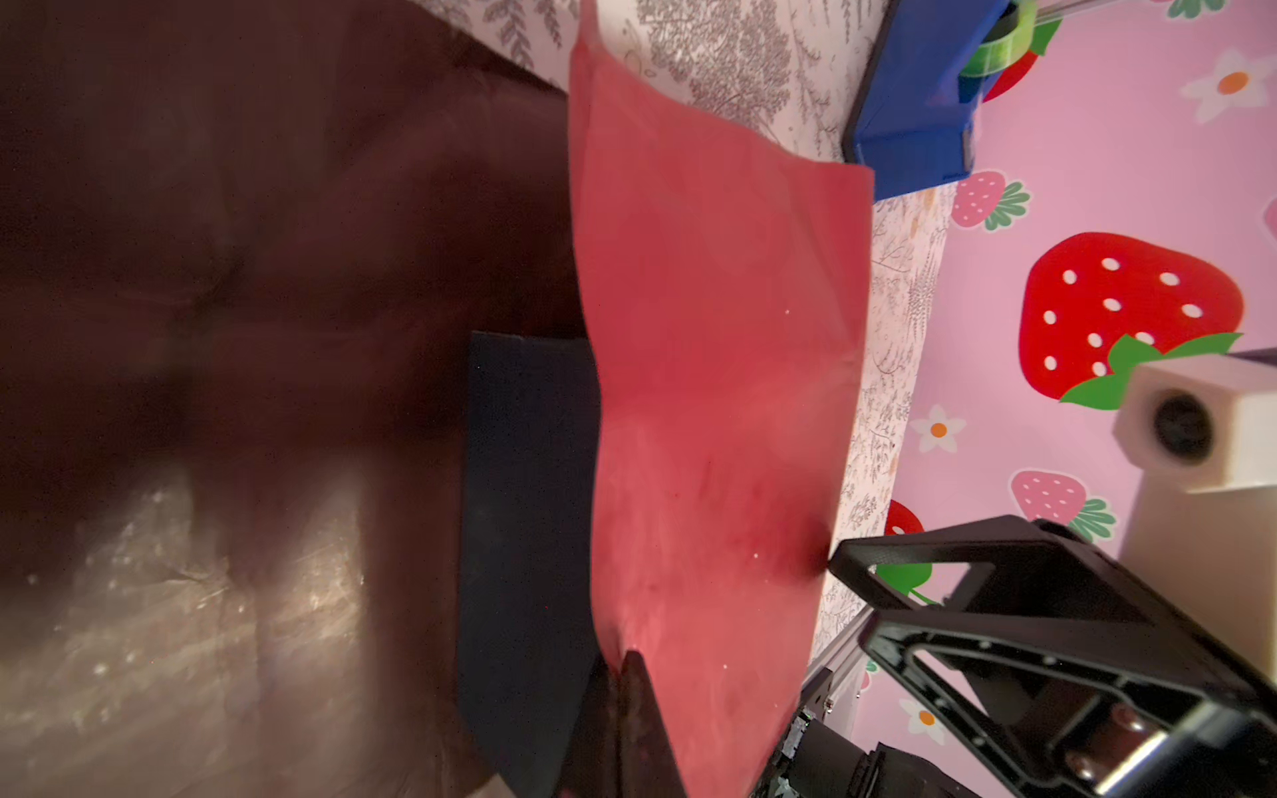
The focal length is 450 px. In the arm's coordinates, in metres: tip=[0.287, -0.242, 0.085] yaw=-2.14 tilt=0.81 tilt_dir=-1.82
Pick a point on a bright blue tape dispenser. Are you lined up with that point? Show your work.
Bright blue tape dispenser: pixel (912, 118)
Going straight down, the gripper lands at: (461, 554)
Offset right in the picture ≈ 0.289 m
Offset up in the picture ≈ 0.175 m
Picture right, in the arm's axes = (cos(yaw), sin(yaw)) = (cos(-2.14), sin(-2.14)) = (-0.539, -0.842)
Picture up, in the arm's axes = (-sin(yaw), cos(yaw)) = (0.842, -0.539)
Move = offset right · picture right + offset up · picture up = 0.289 · (-0.539, -0.842) + 0.175 · (0.842, -0.539) = (-0.008, -0.338) m
Target = tip + move = (0.287, -0.242) + (-0.008, -0.338) = (0.279, -0.580) m
Length of the move = √((-0.008)² + (-0.338)²) = 0.338 m
Lined up (within 0.02 m)? 0.338 ≥ 0.02, so no
